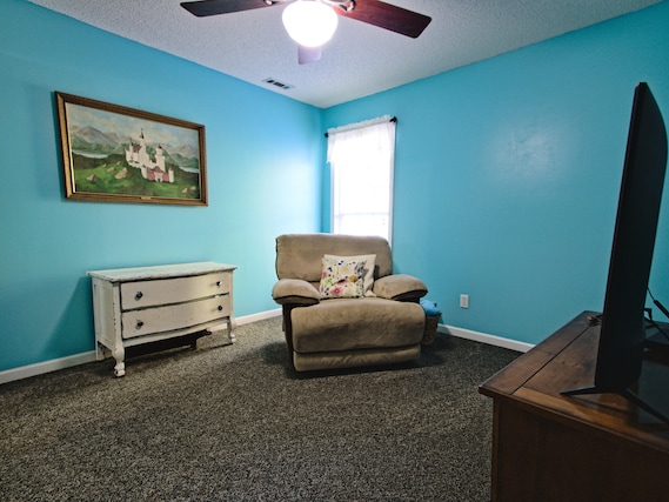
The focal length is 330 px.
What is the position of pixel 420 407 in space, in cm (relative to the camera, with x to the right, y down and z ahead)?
(48, 87, 184)

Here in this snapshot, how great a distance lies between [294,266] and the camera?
2.82 metres

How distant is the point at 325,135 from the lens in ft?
13.2

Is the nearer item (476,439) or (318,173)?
(476,439)

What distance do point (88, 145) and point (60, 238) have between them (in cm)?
68

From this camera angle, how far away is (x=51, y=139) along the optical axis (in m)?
2.32

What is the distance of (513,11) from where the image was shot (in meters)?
2.08

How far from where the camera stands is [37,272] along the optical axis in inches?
90.5

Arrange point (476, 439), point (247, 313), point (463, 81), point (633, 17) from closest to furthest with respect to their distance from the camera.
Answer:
point (476, 439)
point (633, 17)
point (463, 81)
point (247, 313)

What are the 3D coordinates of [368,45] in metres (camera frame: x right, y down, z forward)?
(0.27, -1.58, 2.54)

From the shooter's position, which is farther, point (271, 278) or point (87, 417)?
point (271, 278)

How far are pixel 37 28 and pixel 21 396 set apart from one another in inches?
90.2

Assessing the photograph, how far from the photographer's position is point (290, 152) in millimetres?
3774

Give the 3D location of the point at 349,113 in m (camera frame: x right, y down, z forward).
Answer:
(0.18, -1.56, 3.78)

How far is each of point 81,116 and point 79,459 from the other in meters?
2.17

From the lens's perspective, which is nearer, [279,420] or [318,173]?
[279,420]

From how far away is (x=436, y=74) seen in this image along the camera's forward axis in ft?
9.93

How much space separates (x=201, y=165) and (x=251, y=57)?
1.01 m

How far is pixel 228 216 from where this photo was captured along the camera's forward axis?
330 centimetres

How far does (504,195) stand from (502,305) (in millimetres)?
911

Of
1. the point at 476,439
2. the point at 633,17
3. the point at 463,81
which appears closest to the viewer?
the point at 476,439

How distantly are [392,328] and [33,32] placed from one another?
3.00 m

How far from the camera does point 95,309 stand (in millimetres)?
2483
